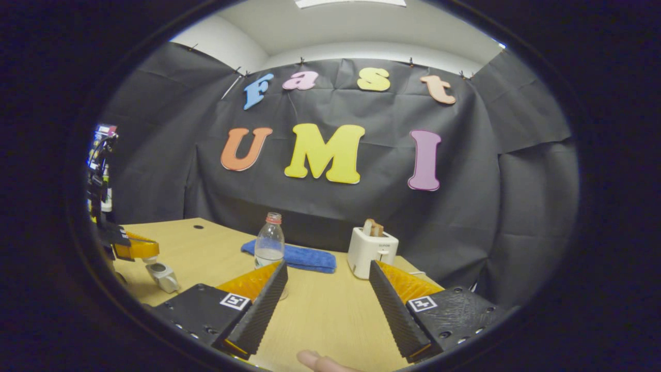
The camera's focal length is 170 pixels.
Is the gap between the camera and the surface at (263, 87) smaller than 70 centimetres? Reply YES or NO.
NO
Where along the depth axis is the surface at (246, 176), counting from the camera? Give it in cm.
82.1 centimetres
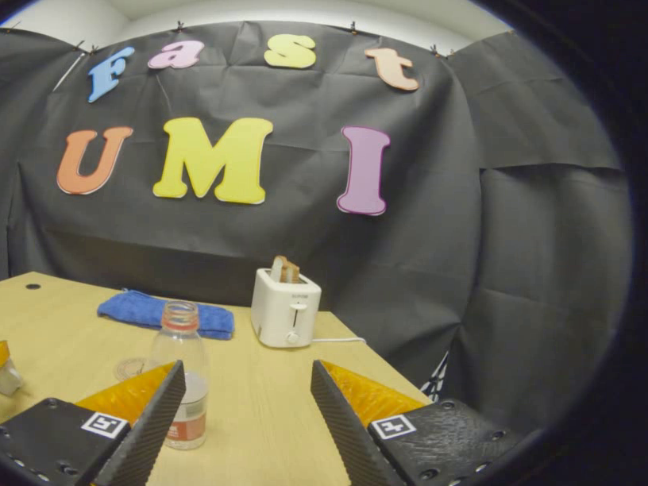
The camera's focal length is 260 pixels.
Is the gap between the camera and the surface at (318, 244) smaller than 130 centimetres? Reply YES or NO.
YES
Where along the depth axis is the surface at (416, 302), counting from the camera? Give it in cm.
75.3 centimetres
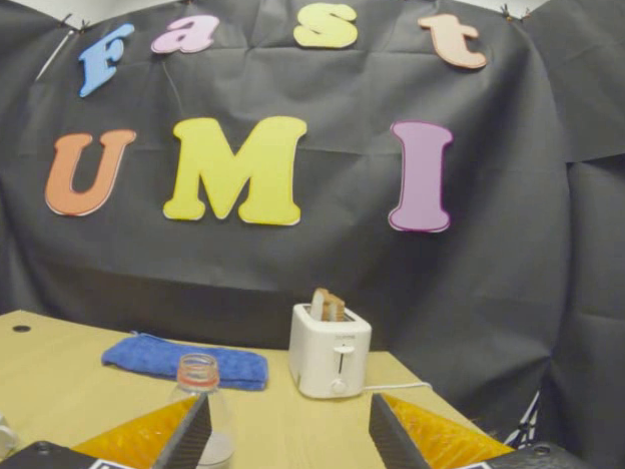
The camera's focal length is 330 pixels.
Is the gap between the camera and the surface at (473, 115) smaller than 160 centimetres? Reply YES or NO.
YES
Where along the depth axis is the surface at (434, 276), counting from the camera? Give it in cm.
74.6 centimetres
